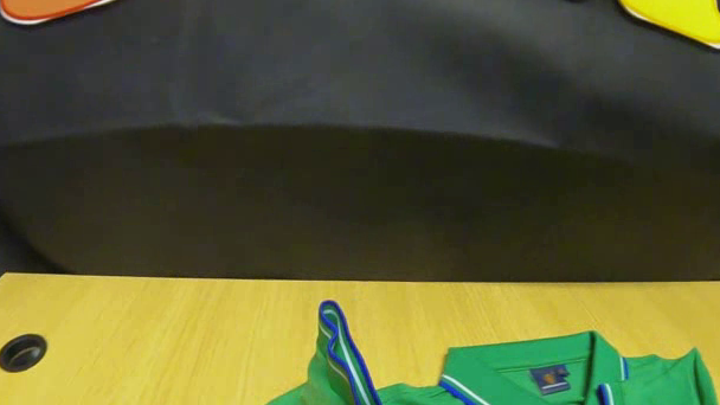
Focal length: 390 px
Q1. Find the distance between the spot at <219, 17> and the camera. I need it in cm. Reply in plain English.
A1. From where the picture was taken, the spot at <219, 17> is about 23.6cm away.

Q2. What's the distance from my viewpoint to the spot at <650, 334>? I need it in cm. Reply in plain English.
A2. The camera's distance to the spot at <650, 334> comes out to 28.9cm.

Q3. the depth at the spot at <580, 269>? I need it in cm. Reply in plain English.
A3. The spot at <580, 269> is at a depth of 34.9cm.

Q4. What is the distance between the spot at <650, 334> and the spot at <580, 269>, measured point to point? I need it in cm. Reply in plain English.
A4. A string stretched from the spot at <650, 334> to the spot at <580, 269> would measure 11.6cm.

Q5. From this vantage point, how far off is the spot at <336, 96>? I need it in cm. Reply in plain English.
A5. Measured from the camera, the spot at <336, 96> is 26.5cm away.

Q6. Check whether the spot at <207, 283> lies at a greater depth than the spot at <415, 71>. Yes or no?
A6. yes

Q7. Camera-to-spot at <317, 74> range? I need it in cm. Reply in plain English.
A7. Seen from the camera, the spot at <317, 74> lies at a depth of 25.9cm.

